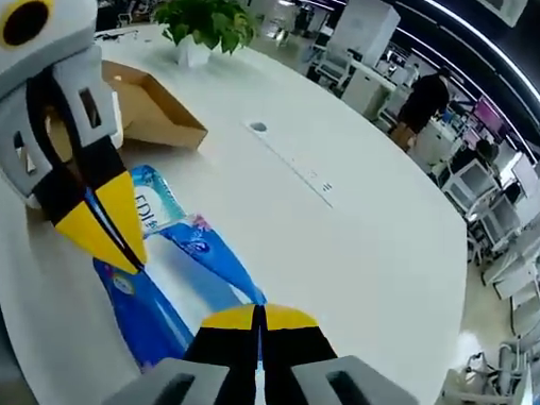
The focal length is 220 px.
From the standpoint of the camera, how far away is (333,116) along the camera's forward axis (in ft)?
2.36

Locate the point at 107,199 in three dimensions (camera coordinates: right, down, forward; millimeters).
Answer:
(-76, -2, 86)

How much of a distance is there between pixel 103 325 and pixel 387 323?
1.297 ft

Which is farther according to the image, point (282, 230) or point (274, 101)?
point (274, 101)

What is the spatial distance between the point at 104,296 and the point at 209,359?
0.720 feet

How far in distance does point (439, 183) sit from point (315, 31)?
15.516 feet

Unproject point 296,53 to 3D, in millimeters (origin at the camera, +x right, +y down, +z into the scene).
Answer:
(629, -3390, 4274)

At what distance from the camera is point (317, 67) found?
9.274 ft

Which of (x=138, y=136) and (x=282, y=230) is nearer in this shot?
(x=138, y=136)

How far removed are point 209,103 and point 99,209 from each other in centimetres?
49.8

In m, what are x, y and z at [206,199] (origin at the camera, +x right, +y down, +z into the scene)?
(-0.094, -0.005, 0.326)

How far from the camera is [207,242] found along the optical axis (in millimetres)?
149

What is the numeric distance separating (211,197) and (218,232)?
0.06 metres

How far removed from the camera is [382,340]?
0.865 ft

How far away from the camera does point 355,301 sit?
0.30 meters

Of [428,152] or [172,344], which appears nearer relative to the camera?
[172,344]

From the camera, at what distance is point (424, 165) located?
7.463 ft

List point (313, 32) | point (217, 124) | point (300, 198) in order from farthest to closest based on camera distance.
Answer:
point (313, 32), point (217, 124), point (300, 198)

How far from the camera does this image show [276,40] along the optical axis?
14.543 feet

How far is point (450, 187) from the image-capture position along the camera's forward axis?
1.71 m

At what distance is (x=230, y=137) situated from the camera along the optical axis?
443 mm

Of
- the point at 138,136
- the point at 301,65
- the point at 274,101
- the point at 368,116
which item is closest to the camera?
the point at 138,136

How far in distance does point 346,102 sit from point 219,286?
10.363 ft
